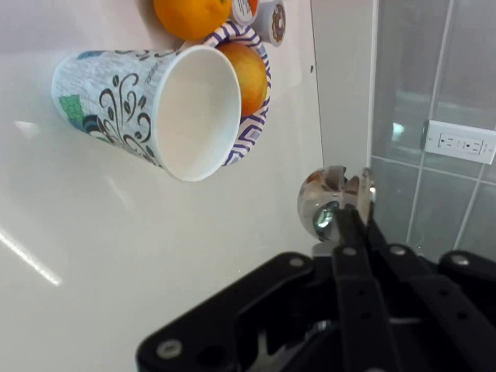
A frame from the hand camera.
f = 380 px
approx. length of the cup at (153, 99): 0.122 m.
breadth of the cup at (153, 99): 0.069 m.
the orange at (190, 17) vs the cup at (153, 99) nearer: The cup.
